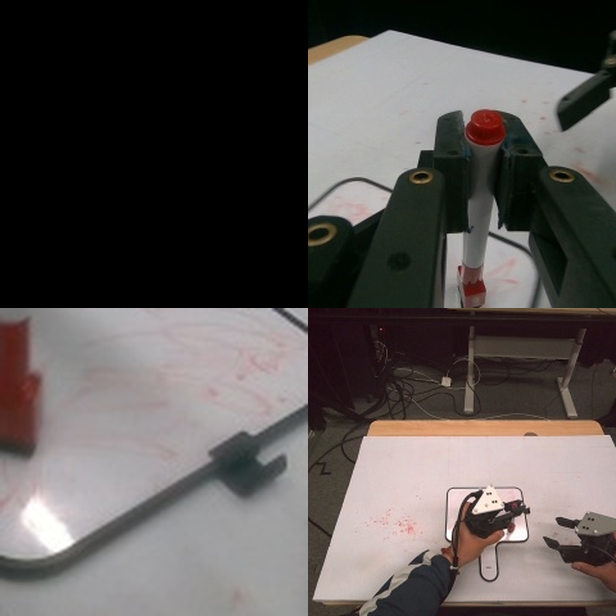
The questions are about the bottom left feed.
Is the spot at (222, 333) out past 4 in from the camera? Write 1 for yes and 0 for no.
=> 1
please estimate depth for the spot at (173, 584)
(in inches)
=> About 7.0 in from the camera.
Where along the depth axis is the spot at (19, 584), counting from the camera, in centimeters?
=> 16.7 cm.
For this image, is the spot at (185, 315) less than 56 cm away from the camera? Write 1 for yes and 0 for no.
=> 1
